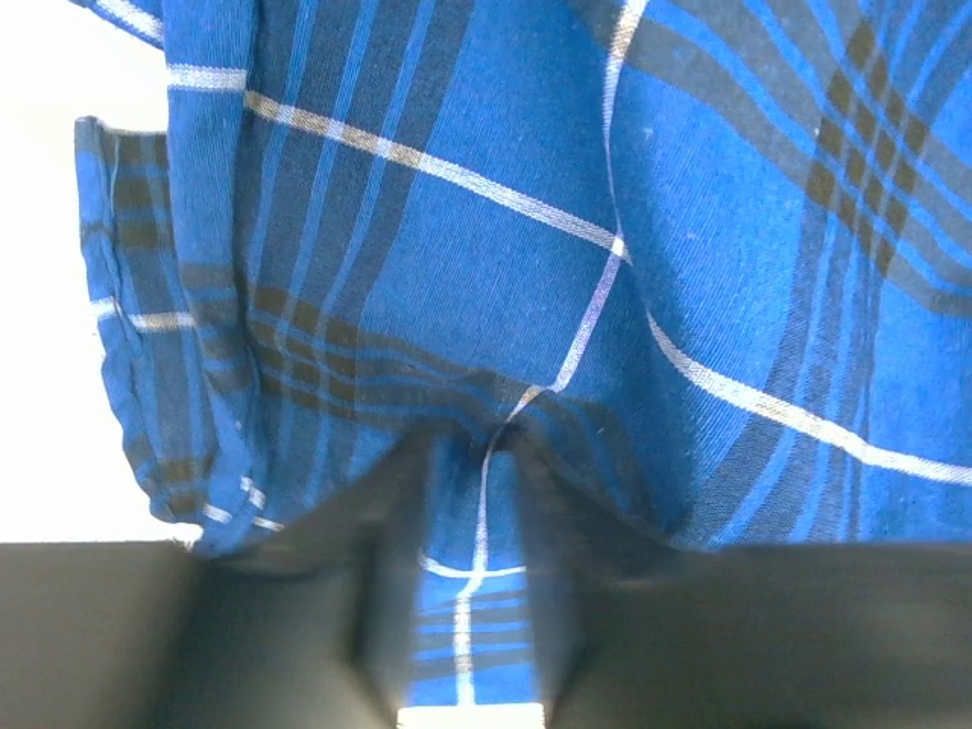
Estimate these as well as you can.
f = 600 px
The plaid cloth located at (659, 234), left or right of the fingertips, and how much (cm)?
3.3 cm right.
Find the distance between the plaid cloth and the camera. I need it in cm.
About 10.0 cm.
